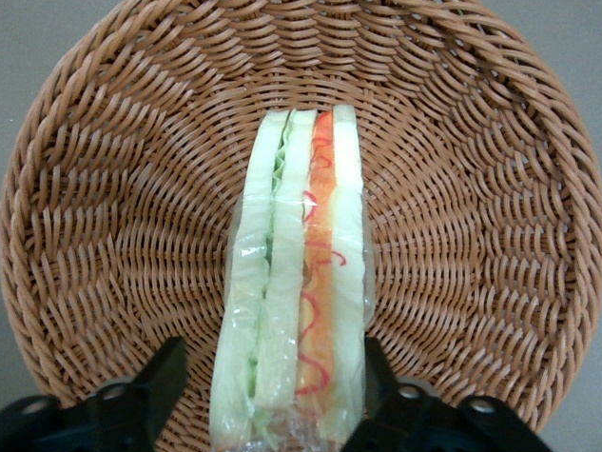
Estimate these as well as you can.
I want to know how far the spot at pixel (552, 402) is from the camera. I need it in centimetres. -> 18.2
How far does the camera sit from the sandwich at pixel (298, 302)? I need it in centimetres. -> 12.6
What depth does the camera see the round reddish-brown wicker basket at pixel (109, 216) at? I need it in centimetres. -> 21.5
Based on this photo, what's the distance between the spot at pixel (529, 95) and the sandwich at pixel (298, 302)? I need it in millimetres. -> 132
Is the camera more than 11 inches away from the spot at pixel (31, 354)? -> No.
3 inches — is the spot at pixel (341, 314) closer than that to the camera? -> No.
